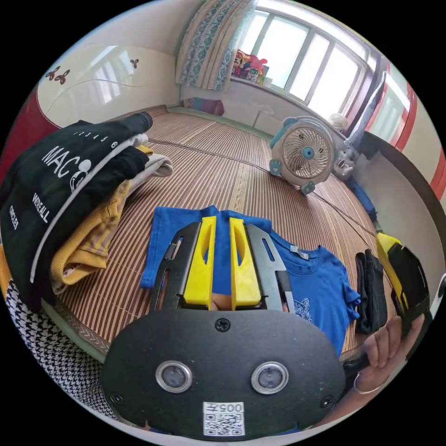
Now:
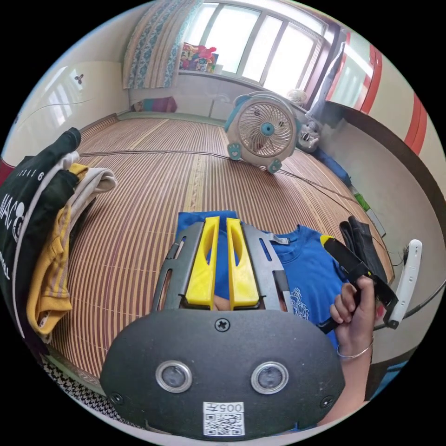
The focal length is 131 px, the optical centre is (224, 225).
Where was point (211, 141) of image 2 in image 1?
[254, 152]
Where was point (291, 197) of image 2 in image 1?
[318, 220]
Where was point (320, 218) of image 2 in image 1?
[340, 244]
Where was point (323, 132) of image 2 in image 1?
[358, 161]
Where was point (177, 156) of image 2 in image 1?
[225, 161]
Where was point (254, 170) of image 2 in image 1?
[289, 187]
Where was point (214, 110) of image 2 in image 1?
[258, 121]
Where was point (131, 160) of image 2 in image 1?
[182, 154]
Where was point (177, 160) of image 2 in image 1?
[225, 165]
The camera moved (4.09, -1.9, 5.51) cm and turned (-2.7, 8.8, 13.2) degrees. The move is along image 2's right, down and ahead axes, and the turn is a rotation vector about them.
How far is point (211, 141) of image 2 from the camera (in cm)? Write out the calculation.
Same point in image 1: (254, 152)
Lens distortion: too large to triangulate
Estimated depth ≈ 63.8 cm
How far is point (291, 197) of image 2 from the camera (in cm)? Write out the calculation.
Same point in image 1: (318, 220)
Lens distortion: too large to triangulate
Estimated depth ≈ 48.3 cm
